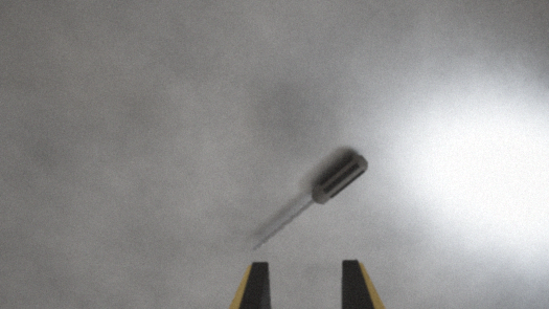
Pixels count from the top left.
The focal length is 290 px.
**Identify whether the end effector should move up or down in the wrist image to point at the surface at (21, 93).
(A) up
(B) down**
A

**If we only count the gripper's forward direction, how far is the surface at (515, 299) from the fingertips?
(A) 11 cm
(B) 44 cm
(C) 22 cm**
A

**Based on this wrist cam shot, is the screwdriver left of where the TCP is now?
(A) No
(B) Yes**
A

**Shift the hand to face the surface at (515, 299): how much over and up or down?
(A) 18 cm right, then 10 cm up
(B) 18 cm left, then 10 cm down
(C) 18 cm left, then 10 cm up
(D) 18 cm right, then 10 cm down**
D

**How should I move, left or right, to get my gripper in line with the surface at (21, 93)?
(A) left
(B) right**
A

